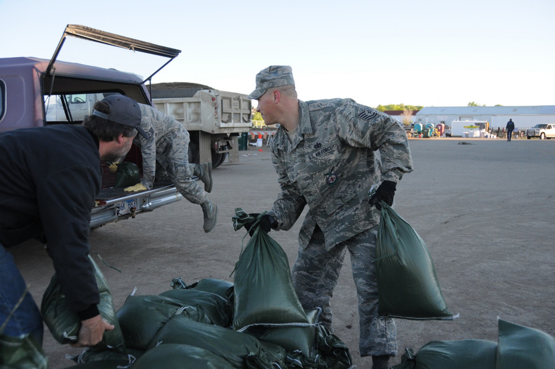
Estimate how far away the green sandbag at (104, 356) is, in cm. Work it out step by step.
Opposite edges: (65, 357), (140, 357)
Actual size: about 34.0 cm
Size in pixels = 140 - 65 = 75 px
Focal length: about 460 px
Depth = focal length * actual size / size in pixels = 460 * 34.0 / 75 = 208.5 cm
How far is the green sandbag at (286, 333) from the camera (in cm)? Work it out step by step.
Opposite edges: (243, 332), (315, 332)
Actual size: about 37.1 cm
Size in pixels = 315 - 243 = 72 px
Depth = focal length * actual size / size in pixels = 460 * 37.1 / 72 = 237.0 cm
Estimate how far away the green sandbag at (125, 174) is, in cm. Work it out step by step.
Opposite edges: (124, 161), (124, 188)
Actual size: about 30.4 cm
Size in pixels = 188 - 161 = 27 px
Depth = focal length * actual size / size in pixels = 460 * 30.4 / 27 = 517.9 cm
